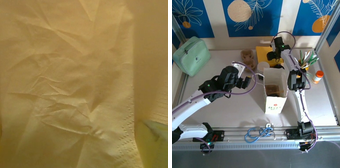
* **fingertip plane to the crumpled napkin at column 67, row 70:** 0.02 metres
